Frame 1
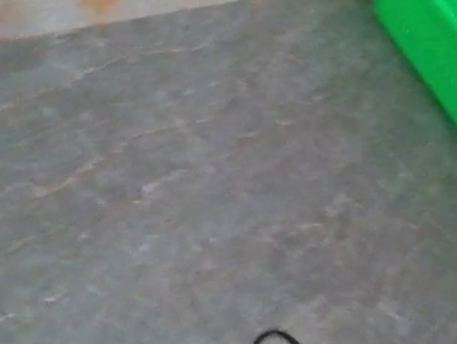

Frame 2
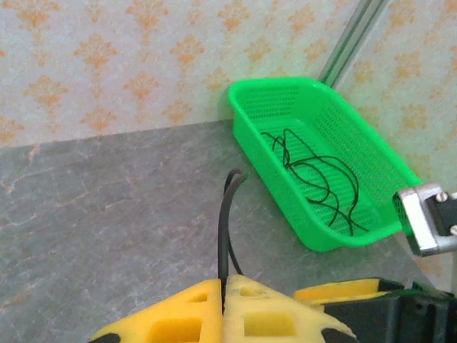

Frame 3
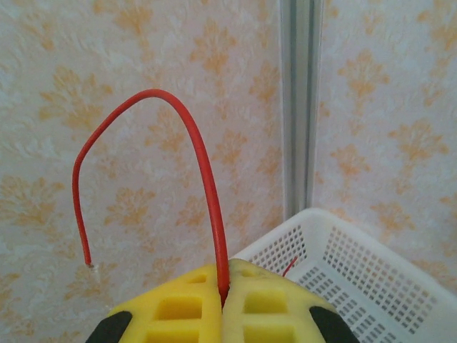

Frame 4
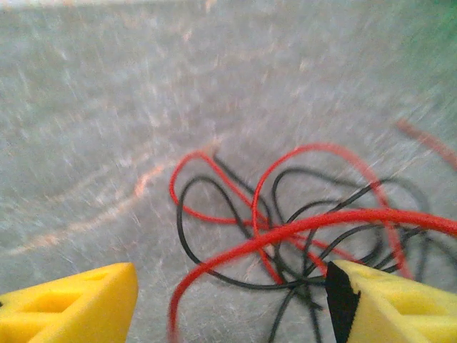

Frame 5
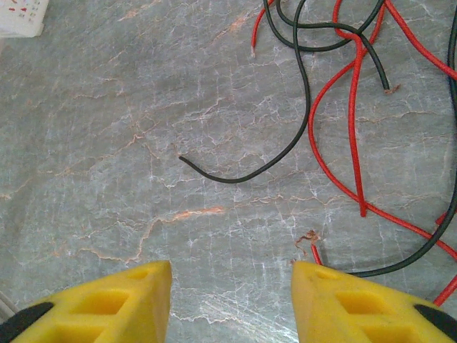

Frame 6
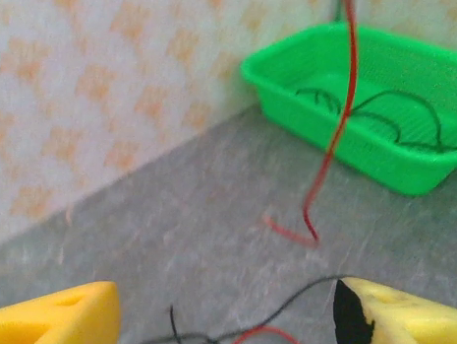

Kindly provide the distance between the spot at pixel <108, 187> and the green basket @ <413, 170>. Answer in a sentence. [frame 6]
Measured point to point, the spot at pixel <108, 187> and the green basket @ <413, 170> are 42.3 cm apart.

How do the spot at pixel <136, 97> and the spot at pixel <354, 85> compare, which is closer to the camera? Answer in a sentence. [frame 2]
Depth-wise, of the spot at pixel <136, 97> and the spot at pixel <354, 85>, the nearer is the spot at pixel <136, 97>.

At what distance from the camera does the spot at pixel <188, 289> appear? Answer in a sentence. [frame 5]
Measured from the camera, the spot at pixel <188, 289> is 23.1 cm away.

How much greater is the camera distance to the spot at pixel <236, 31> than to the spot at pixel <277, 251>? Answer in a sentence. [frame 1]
Relative to the spot at pixel <277, 251>, the spot at pixel <236, 31> is further back by 10.2 cm.

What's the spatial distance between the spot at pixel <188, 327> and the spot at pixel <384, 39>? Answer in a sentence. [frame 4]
Measured in 3D, the distance from the spot at pixel <188, 327> to the spot at pixel <384, 39> is 37.8 cm.

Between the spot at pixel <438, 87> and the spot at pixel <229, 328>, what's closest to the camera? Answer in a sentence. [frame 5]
Between the spot at pixel <229, 328> and the spot at pixel <438, 87>, the nearer to the camera turns out to be the spot at pixel <438, 87>.

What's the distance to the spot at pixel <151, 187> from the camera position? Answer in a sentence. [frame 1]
The distance between the lens and the spot at pixel <151, 187> is 43.6 cm.

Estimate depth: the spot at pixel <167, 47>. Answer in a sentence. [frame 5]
The camera depth at the spot at pixel <167, 47> is 29.5 cm.

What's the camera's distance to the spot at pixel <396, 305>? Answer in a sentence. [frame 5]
Judging by eye, the spot at pixel <396, 305> is 6.4 cm from the camera.

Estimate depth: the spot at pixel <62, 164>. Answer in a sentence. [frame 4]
The spot at pixel <62, 164> sits 23.3 cm from the camera.

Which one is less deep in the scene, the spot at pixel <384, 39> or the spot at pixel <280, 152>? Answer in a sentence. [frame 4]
Between the spot at pixel <384, 39> and the spot at pixel <280, 152>, the one that comes first in depth is the spot at pixel <280, 152>.

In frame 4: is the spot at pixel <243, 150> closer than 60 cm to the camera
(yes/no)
Yes.

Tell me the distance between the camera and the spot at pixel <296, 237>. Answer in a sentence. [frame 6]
Looking through the camera, the spot at pixel <296, 237> is about 48.8 cm away.

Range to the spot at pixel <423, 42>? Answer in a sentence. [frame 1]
The depth of the spot at pixel <423, 42> is 50.9 cm.

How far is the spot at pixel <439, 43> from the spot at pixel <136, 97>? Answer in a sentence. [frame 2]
The spot at pixel <439, 43> and the spot at pixel <136, 97> are 51.6 cm apart.

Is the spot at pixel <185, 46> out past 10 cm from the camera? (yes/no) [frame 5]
Yes.

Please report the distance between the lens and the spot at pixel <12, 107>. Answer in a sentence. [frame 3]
In camera coordinates, the spot at pixel <12, 107> has a depth of 20.1 cm.

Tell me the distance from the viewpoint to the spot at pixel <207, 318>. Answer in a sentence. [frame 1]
The depth of the spot at pixel <207, 318> is 39.4 cm.

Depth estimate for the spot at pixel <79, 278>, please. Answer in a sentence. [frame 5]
The spot at pixel <79, 278> appears at a camera distance of 30.3 cm.

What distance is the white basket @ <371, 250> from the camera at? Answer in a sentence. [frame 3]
The white basket @ <371, 250> appears at a camera distance of 41.8 cm.

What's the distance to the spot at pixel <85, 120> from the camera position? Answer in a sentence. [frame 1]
The camera depth at the spot at pixel <85, 120> is 45.3 cm.

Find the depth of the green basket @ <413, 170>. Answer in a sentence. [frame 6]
The picture puts the green basket @ <413, 170> at a depth of 46.0 cm.

